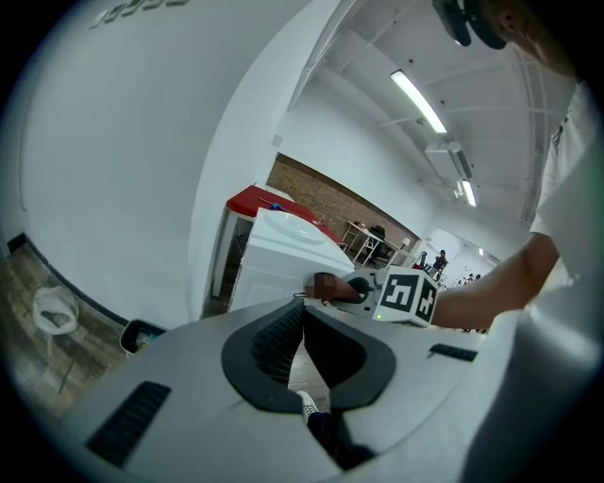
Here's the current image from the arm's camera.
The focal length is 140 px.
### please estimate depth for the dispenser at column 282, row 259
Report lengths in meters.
About 0.274 meters from the camera.

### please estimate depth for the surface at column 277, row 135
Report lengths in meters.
About 2.183 meters from the camera.

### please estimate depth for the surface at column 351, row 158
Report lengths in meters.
About 2.615 meters from the camera.

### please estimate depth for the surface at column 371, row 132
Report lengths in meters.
About 2.447 meters from the camera.

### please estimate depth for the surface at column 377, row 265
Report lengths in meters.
About 3.311 meters from the camera.

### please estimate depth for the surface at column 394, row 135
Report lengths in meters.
About 2.498 meters from the camera.

